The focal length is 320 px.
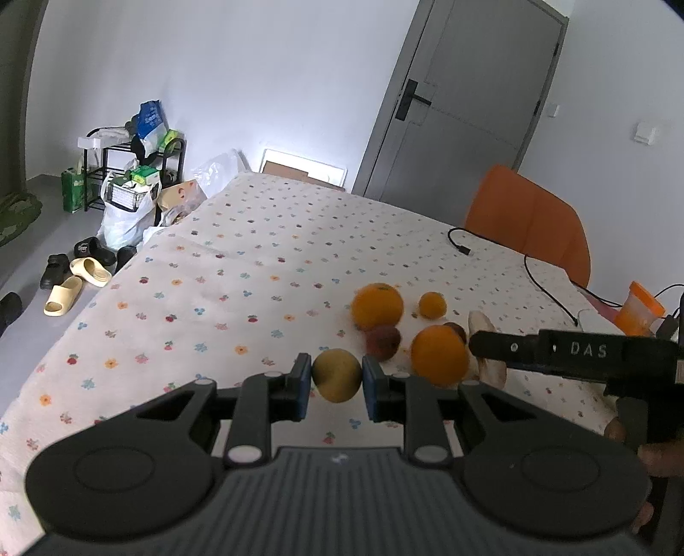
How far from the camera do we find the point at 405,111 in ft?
4.797

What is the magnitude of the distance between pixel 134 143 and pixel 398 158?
1.458m

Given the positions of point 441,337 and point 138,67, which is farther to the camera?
point 138,67

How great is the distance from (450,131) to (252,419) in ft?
5.868

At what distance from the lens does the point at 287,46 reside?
1.281 m

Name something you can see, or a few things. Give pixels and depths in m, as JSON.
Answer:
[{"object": "small yellow-green fruit", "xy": [337, 375], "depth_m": 0.131}, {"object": "dark red fruit", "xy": [383, 341], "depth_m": 0.209}, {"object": "large orange", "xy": [440, 356], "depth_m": 0.195}]

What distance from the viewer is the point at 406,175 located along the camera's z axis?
165.0 cm

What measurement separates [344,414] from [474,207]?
0.659 metres

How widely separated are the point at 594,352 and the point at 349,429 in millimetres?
138

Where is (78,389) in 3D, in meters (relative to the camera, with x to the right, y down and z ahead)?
(-0.139, 0.055, 0.120)

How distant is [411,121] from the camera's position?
4.893 ft

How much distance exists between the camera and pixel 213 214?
12.70 inches

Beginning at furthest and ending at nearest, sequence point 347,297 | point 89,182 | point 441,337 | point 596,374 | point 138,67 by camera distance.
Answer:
point 89,182 → point 138,67 → point 347,297 → point 441,337 → point 596,374

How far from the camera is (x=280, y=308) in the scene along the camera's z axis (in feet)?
0.762

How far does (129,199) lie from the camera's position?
1.239 meters

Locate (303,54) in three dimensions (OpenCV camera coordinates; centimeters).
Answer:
(-18.8, -118.6, 131.2)

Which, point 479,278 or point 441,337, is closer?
point 441,337

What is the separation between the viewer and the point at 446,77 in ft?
4.425
